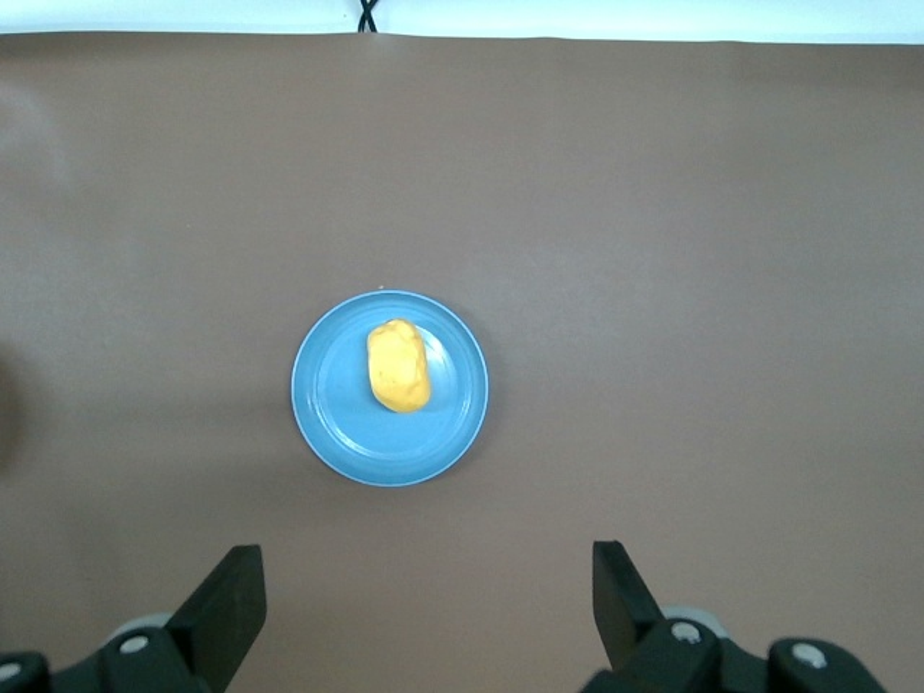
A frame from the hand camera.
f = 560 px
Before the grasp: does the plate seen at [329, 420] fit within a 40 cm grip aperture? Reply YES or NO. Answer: YES.
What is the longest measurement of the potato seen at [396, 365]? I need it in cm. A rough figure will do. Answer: About 9 cm.
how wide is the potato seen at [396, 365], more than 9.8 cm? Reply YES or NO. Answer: NO.
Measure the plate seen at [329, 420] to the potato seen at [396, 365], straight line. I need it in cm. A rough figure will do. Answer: roughly 10 cm
